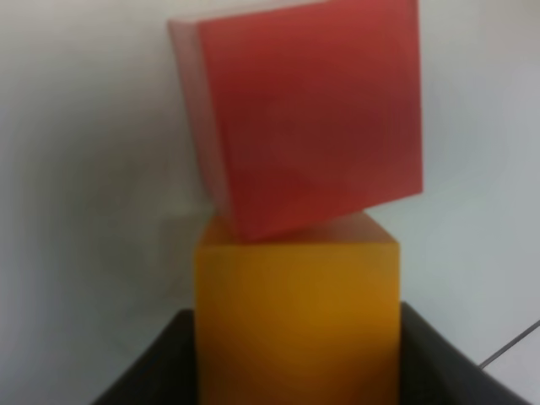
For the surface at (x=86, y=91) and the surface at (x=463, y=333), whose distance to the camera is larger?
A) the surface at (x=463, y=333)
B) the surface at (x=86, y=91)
A

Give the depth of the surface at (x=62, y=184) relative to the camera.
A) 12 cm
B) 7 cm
A

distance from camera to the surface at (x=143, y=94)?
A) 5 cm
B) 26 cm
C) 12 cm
C

